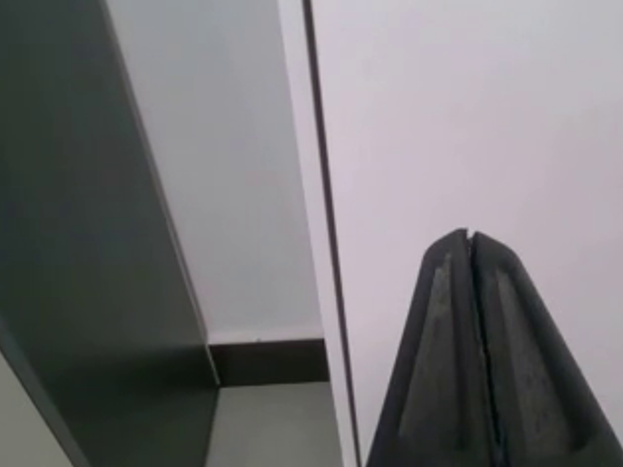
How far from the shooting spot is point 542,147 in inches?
11.43

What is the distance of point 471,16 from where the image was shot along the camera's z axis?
0.257 meters

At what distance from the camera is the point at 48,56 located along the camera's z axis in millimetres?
450

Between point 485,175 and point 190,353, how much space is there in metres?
0.458

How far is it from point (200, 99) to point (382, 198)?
1.037ft

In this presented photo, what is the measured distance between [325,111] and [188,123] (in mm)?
337

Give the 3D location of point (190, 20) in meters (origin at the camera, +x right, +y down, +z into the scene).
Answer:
(-0.091, -0.164, 0.545)

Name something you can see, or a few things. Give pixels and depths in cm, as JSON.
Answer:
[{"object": "floor", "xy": [262, 452], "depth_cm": 71.7}]

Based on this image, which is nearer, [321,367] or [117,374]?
[117,374]

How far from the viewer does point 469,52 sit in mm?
265

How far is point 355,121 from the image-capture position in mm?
285

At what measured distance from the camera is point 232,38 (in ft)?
1.803

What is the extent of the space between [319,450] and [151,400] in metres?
0.215

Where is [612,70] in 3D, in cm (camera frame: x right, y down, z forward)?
(12.6, -6.9, 26.7)

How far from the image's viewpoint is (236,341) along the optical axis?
75.5 centimetres

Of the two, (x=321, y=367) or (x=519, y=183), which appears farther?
(x=321, y=367)

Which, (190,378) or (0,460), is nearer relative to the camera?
(0,460)

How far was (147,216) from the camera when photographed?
0.595 metres
